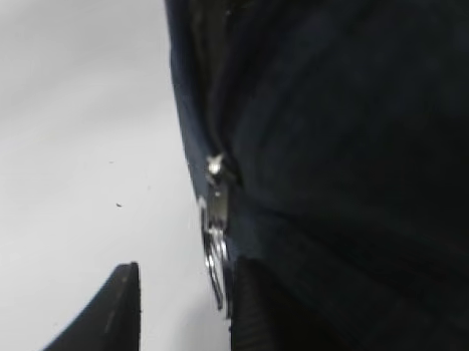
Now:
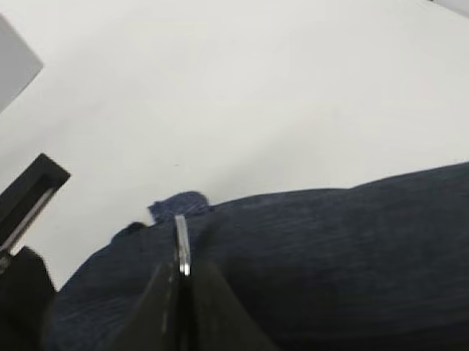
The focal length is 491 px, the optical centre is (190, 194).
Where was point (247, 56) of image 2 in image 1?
out of view
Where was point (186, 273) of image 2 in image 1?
on the gripper
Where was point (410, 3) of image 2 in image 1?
out of view
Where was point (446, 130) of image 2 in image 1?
out of view
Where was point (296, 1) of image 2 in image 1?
out of view
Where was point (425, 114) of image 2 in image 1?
out of view
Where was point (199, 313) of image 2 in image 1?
on the gripper
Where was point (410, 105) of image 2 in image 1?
out of view
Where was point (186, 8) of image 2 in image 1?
out of view
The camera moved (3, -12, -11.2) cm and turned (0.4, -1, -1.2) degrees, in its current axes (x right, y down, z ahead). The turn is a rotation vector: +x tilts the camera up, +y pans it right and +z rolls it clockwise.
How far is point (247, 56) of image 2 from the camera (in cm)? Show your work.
Match in image 1: out of view, so can't triangulate
Depth by eye ≈ 51.0 cm
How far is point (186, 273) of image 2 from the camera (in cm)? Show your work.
Match in image 1: it moves with the camera, so can't triangulate
Depth by eye ≈ 11.1 cm
